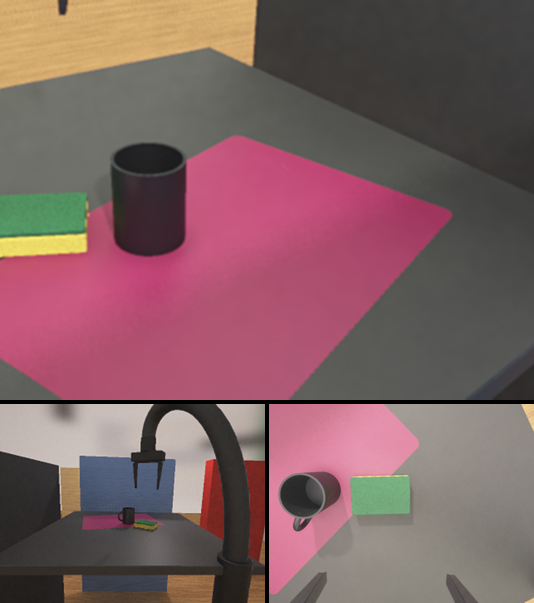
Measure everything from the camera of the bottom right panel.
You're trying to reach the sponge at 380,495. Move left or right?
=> left
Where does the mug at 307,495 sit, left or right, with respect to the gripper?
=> left
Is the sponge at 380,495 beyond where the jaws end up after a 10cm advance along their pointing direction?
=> yes
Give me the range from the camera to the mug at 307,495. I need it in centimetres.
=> 35.1cm
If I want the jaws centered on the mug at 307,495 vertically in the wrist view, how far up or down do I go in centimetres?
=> 4.4cm up
